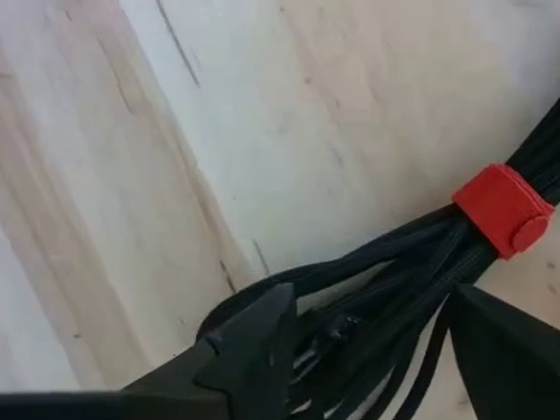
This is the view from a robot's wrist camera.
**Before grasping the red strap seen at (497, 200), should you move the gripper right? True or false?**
true

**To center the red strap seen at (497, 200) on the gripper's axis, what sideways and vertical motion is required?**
right 0.029 m; up 0.026 m

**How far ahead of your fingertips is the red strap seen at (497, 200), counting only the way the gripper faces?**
0.008 m

